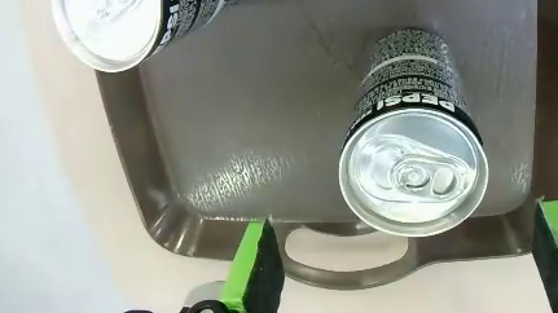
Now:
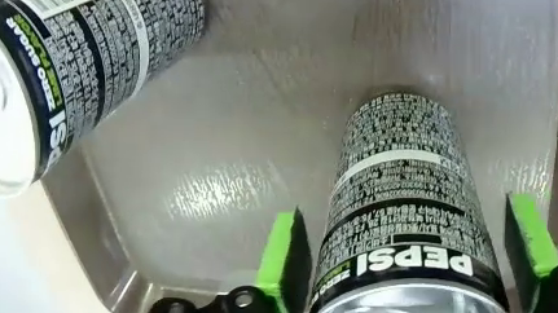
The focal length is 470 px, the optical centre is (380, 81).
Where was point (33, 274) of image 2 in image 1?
[77, 218]
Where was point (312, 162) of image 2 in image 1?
[340, 91]
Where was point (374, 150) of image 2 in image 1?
[389, 57]
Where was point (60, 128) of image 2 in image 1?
[174, 16]
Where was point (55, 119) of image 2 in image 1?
[172, 8]
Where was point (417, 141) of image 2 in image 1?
[421, 52]
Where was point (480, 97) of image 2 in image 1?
[473, 37]
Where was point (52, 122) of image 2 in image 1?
[171, 9]
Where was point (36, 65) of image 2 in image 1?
out of view
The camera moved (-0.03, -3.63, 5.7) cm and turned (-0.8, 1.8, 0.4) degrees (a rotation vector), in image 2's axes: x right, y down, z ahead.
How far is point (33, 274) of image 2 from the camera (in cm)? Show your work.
In image 1: (77, 218)
Lens distortion: too large to triangulate
Estimated depth ≈ 27.6 cm
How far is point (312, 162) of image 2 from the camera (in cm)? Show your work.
In image 1: (340, 91)
Lens distortion: small
With the camera's turn undone = (340, 91) rotated by (0.8, -1.8, -0.4) degrees = (325, 85)
Parallax in y = 85 - 162 = -77 px
Pixels from centre = 85 - 81 = 4 px
Depth = (focal length · move down - pixels from centre · move ahead) / parallax = (470 · (-3.63) - 4 · 5.7) / (-77) = (-1706.1 - 22.8) / (-77) = -1728.9 / (-77) = 22.5 cm
